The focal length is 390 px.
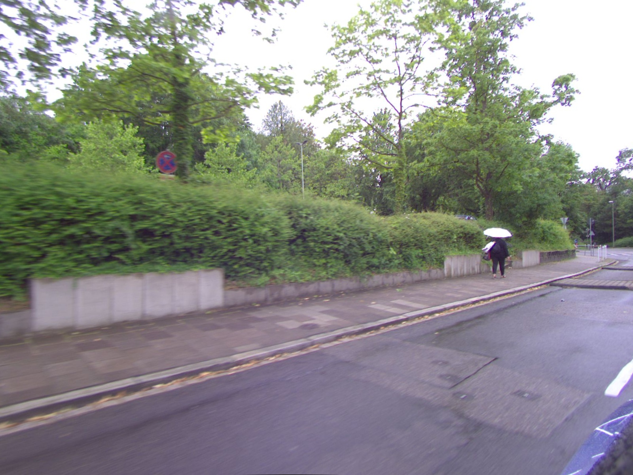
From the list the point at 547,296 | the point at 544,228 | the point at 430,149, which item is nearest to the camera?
the point at 547,296

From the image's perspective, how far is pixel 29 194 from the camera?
5202 millimetres

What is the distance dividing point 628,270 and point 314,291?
1696 cm

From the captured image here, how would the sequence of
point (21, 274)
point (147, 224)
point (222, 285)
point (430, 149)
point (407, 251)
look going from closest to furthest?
point (21, 274) < point (147, 224) < point (222, 285) < point (407, 251) < point (430, 149)

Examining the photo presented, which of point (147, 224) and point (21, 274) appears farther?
point (147, 224)

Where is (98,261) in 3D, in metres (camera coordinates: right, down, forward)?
(-3.48, 0.37, 6.06)

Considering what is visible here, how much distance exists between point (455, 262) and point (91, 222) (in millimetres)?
11513

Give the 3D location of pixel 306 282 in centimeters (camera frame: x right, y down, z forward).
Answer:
(-23, 95, 869)

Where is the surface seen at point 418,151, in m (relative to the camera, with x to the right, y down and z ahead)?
(9.07, -7.38, 35.78)

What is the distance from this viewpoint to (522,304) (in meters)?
9.08

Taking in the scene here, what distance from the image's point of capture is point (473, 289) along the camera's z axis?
34.8 feet

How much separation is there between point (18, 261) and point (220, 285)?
3097mm

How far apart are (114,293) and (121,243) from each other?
83 cm

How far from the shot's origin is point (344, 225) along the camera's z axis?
1001 cm

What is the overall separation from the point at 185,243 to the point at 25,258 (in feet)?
7.73

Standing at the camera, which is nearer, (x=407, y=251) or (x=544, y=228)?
(x=407, y=251)

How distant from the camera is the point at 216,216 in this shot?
7.44 metres

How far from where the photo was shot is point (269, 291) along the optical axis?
312 inches

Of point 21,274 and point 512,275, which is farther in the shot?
point 512,275

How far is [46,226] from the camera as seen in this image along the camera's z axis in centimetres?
532

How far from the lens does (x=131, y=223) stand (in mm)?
6163

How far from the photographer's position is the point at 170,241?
6981 mm

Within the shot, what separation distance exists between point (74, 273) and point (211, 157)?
41094 millimetres
